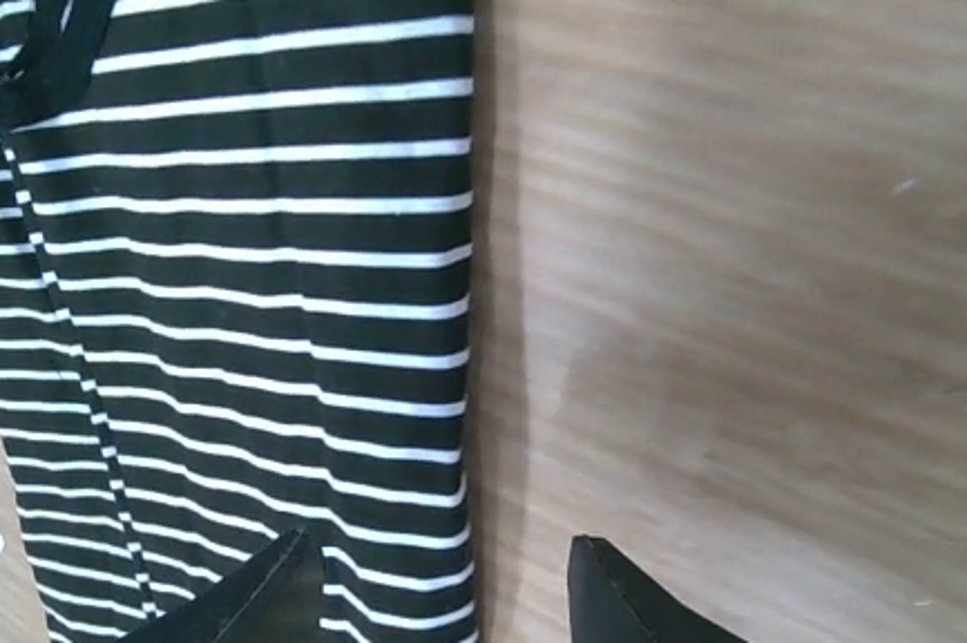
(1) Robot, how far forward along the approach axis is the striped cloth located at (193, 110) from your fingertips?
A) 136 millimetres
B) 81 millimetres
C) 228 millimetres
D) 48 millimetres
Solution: B)
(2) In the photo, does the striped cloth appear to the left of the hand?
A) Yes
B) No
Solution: A)
